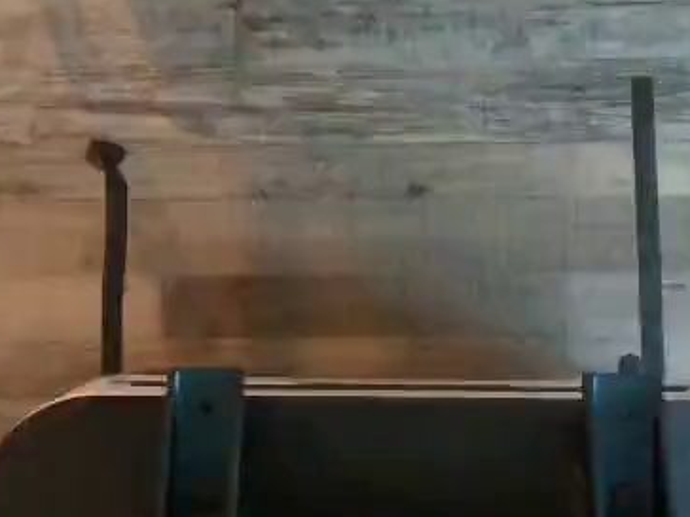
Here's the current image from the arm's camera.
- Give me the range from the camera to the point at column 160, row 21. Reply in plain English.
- In camera coordinates, the point at column 160, row 21 has a depth of 38.9 inches.
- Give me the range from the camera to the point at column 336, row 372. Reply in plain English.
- In camera coordinates, the point at column 336, row 372 has a depth of 38.9 inches.
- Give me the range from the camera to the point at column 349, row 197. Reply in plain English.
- In camera coordinates, the point at column 349, row 197 has a depth of 38.9 inches.
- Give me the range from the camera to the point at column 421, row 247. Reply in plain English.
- In camera coordinates, the point at column 421, row 247 has a depth of 38.9 inches.
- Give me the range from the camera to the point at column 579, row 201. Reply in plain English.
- In camera coordinates, the point at column 579, row 201 has a depth of 38.8 inches.
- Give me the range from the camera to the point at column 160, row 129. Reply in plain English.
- In camera coordinates, the point at column 160, row 129 has a depth of 38.9 inches.
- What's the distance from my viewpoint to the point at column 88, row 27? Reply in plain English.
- The point at column 88, row 27 is at a depth of 38.9 inches.
